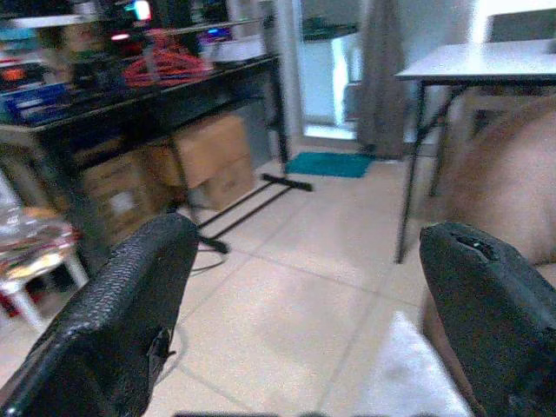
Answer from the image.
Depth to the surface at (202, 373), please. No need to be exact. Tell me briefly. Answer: The camera is separated from the surface at (202, 373) by 1043 mm.
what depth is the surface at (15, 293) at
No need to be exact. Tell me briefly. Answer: The camera sees the surface at (15, 293) at a depth of 1136 mm.
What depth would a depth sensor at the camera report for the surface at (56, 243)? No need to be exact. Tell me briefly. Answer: The surface at (56, 243) lies at roughly 1193 mm from the camera.
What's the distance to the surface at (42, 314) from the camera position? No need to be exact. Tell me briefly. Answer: The depth of the surface at (42, 314) is 1314 mm.
